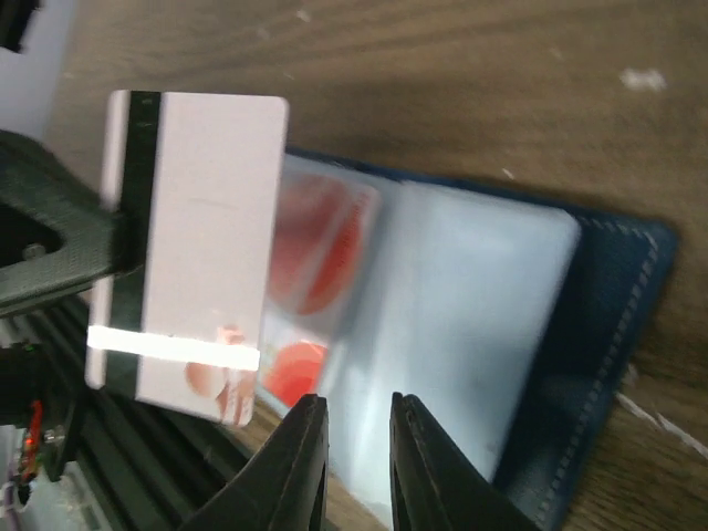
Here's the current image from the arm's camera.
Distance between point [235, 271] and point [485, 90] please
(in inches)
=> 3.8 inches.
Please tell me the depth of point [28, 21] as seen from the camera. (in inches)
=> 6.2 inches.
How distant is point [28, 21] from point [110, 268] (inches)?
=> 4.4 inches.
